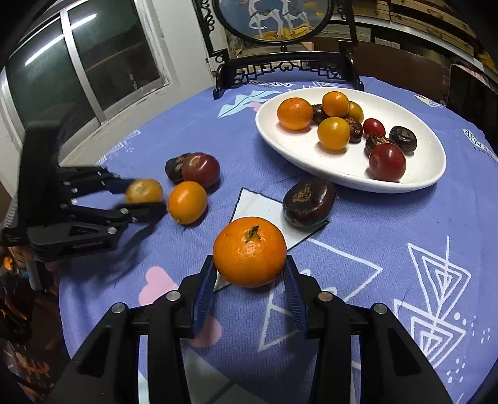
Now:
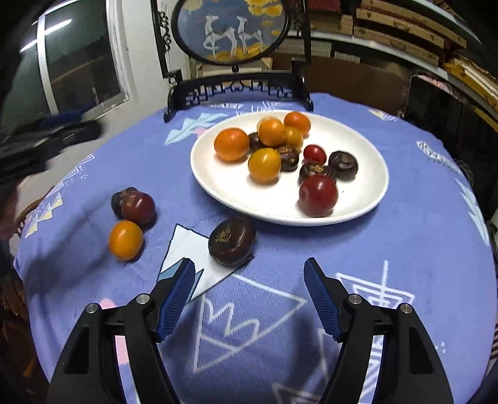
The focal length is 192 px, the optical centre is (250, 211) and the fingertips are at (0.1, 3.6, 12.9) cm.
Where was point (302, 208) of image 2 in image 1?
[373, 176]
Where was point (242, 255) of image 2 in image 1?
[322, 217]
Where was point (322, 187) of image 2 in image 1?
[392, 155]
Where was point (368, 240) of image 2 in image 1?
[432, 214]
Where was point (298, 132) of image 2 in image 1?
[358, 107]
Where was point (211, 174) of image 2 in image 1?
[279, 139]
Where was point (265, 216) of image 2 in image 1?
[344, 178]
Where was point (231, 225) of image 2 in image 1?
[310, 185]
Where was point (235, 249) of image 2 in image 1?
[318, 208]
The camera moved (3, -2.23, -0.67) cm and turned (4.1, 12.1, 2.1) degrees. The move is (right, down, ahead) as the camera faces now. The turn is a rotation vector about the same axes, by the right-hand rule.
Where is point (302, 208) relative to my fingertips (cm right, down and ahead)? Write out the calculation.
Match in image 1: (373, 176)
Lens distortion: too large to triangulate
Depth by eye: about 19.0 cm
Right of the camera: about 5.3 cm
Down from the camera: about -0.3 cm
Offset = (right, down, depth) - fingertips = (5.3, -0.3, 19.0) - (0.1, 3.6, 12.9) = (5.2, -3.9, 6.1) cm
Is that point where the fingertips would close? no
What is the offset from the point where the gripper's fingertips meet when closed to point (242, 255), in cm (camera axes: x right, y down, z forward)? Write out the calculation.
Match in image 1: (322, 217)
Lens distortion: too large to triangulate
Depth by eye: about 14.5 cm
Right of the camera = (x - centre x) * depth / focal length = (242 - 250) * 14.5 / 192 = -0.6 cm
Down from the camera = (y - centre y) * depth / focal length = (255 - 211) * 14.5 / 192 = 3.3 cm
Offset = (right, down, depth) - fingertips = (-0.6, 3.3, 14.5) - (0.1, 3.6, 12.9) = (-0.7, -0.3, 1.6) cm
Is that point where the fingertips would close? no
